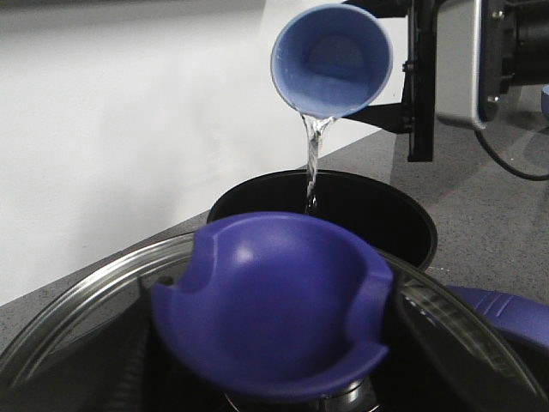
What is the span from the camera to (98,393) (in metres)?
0.080

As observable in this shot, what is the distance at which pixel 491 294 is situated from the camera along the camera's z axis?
241mm

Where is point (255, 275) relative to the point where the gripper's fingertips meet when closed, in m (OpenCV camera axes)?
(-0.005, -0.010, -0.004)

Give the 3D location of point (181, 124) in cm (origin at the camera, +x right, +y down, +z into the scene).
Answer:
(-11.2, -7.7, 50.8)

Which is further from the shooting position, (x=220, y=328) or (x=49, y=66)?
(x=49, y=66)

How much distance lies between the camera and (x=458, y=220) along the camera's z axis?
0.588m

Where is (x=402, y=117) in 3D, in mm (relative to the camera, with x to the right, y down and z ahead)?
(99, -55, 328)

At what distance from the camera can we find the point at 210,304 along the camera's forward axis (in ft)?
0.331

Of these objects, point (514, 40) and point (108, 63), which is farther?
point (108, 63)

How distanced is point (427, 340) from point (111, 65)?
1.375 feet

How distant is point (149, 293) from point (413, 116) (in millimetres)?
270

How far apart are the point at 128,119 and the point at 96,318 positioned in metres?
0.408

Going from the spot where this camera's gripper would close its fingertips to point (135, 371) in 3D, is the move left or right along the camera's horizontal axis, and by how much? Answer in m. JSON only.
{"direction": "left", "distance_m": 0.028}

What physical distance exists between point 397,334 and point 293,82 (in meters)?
0.273

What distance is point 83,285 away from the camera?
15.5 cm

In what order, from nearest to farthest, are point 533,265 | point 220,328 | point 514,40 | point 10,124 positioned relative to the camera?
1. point 220,328
2. point 514,40
3. point 10,124
4. point 533,265

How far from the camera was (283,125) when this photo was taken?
63.0cm

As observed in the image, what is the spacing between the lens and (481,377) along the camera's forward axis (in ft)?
0.247

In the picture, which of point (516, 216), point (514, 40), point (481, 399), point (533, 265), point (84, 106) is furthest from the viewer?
point (516, 216)

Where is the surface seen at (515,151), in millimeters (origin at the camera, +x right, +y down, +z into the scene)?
(417, -65, 738)

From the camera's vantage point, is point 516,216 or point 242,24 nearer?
point 242,24

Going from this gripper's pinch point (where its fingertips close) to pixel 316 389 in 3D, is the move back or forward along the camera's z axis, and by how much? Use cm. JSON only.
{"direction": "back", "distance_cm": 3.7}

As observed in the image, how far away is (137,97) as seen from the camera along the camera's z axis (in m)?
0.458

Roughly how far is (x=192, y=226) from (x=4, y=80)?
0.888ft

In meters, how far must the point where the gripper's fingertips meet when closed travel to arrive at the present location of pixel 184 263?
0.082

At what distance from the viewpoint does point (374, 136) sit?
838mm
